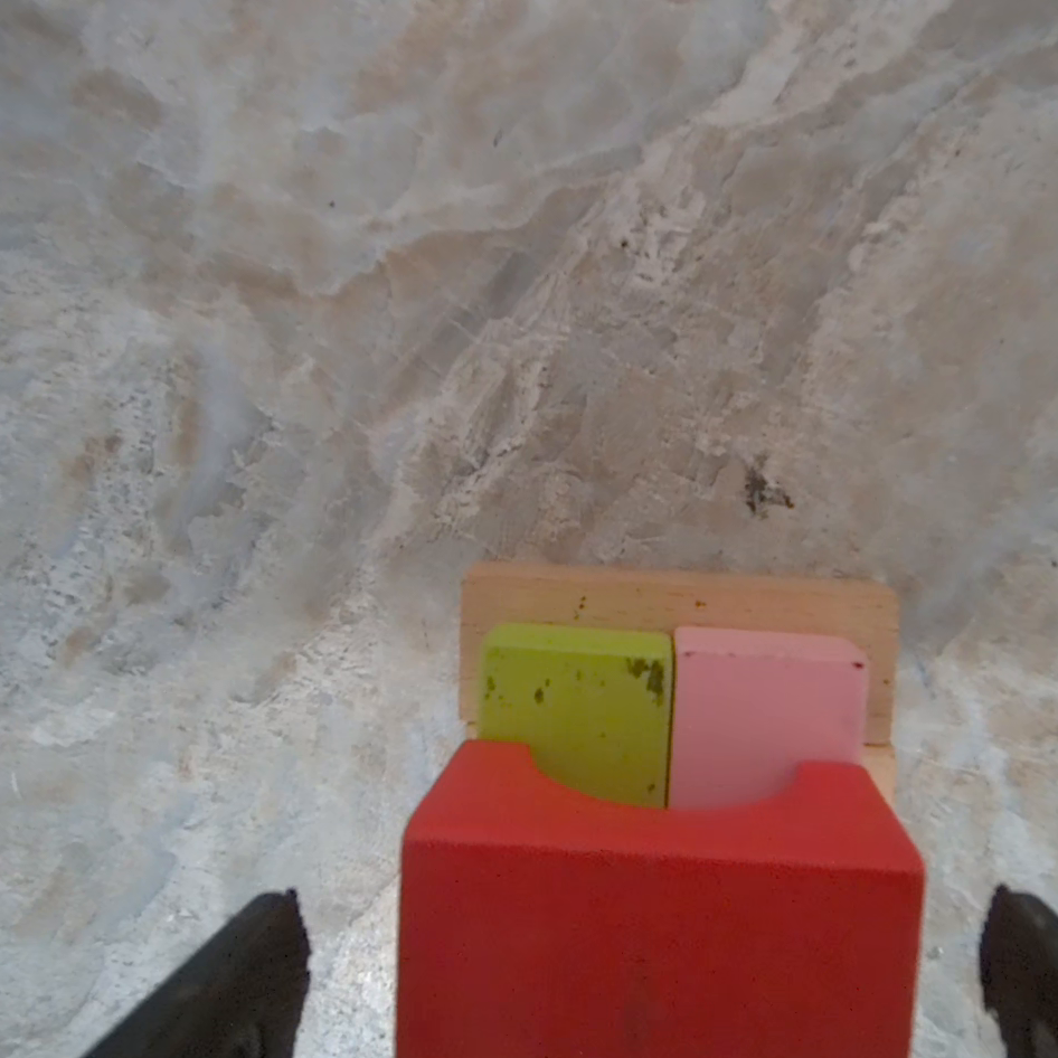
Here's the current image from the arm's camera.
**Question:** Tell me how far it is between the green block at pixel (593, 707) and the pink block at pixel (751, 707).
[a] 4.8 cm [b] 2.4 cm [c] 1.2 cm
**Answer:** [b] 2.4 cm

